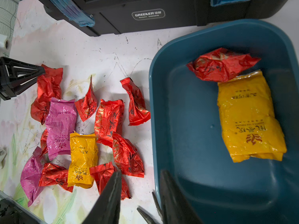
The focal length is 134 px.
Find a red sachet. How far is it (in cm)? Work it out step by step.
Pixel: (220, 64)
Opposite edges: (218, 48), (230, 79)
Span in pixels = sqrt((230 - 218)^2 + (79 - 48)^2) = 33 px
Real span ≈ 4.4 cm
Depth = focal length * real span / span in pixels = 134 * 4.4 / 33 = 17.9 cm
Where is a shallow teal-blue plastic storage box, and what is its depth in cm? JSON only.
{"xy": [181, 113], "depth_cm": 24.2}
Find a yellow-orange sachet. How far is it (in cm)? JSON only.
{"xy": [247, 117], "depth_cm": 17.6}
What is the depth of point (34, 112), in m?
0.381
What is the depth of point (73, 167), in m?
0.290
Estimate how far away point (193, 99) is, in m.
0.237
